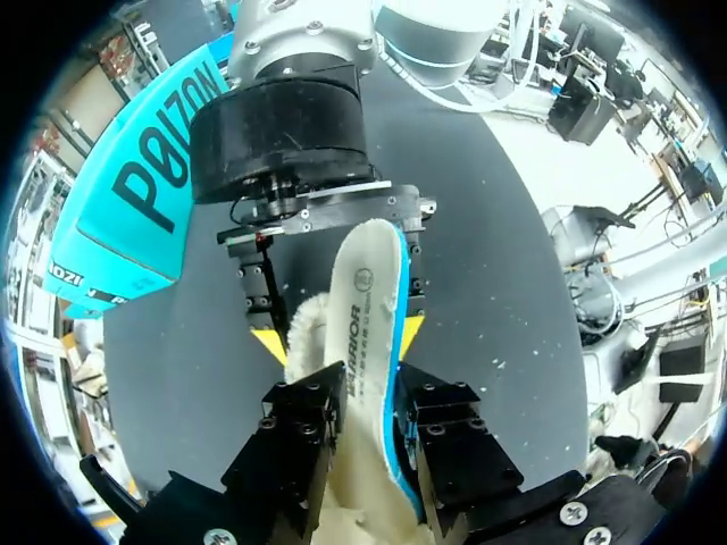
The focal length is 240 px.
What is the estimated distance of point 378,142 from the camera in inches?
9.55

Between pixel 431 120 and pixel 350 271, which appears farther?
pixel 431 120

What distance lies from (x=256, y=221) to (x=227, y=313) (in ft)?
0.38

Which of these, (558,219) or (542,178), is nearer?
(558,219)

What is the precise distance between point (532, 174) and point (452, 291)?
1.42 meters

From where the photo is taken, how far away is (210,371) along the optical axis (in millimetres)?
181

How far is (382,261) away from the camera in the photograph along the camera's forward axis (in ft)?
0.37

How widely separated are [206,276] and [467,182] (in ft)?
0.96

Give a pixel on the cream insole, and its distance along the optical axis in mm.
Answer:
[367,329], 116 mm

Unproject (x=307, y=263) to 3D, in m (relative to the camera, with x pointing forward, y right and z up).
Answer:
(0.205, -0.059, 0.015)

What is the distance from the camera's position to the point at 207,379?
0.587ft

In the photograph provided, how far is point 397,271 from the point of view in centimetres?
10.5

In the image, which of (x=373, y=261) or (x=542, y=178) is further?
(x=542, y=178)

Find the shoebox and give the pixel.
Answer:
(136, 194)

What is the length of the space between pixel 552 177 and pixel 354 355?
64.80 inches

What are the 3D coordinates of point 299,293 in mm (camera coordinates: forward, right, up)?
(198, -64, -11)

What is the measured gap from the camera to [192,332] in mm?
193

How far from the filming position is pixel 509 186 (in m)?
0.22

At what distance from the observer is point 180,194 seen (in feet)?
0.69

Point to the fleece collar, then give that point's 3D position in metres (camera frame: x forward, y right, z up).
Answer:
[303,341], at (0.142, -0.044, -0.037)
